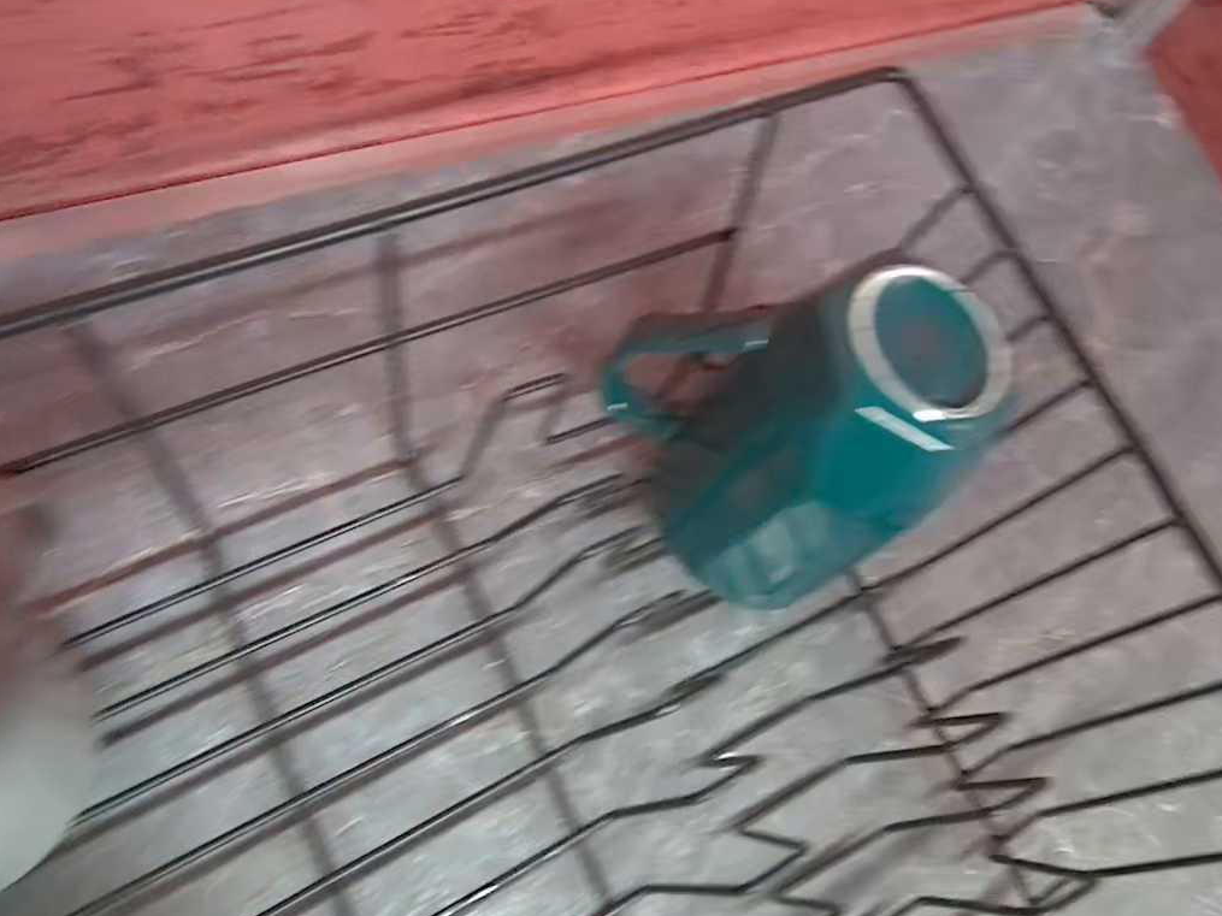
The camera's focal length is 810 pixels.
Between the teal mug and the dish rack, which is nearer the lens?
teal mug
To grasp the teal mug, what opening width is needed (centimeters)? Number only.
7.5
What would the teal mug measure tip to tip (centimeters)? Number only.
12.6
